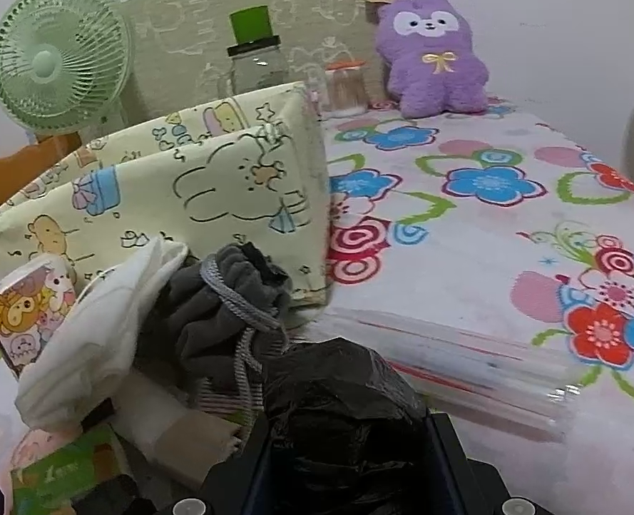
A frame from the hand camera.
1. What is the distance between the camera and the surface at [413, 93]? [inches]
20.9 inches
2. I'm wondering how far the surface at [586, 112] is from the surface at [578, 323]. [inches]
26.3 inches
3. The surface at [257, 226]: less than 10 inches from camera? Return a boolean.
true
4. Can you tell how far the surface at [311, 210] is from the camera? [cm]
20.5 centimeters
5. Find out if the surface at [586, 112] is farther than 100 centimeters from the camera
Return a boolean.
false
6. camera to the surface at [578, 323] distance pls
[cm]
17.3 centimeters
